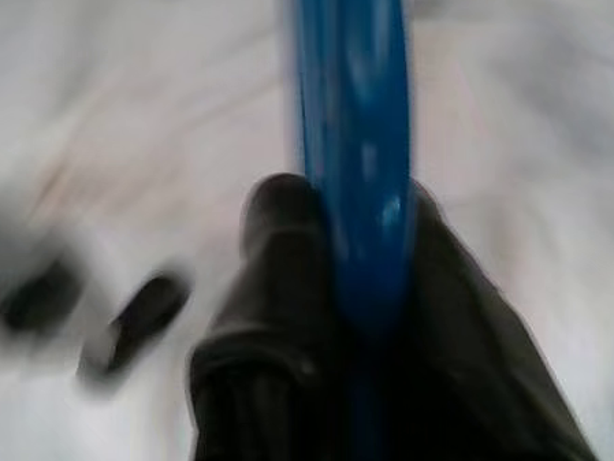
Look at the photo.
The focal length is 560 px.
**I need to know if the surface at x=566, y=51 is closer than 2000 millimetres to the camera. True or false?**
true

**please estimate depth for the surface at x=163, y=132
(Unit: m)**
0.855 metres

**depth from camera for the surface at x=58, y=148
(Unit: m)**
0.880 metres

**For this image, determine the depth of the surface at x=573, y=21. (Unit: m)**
0.839 metres

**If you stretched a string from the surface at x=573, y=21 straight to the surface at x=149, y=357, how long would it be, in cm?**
79.6 centimetres

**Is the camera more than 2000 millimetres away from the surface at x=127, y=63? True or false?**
false

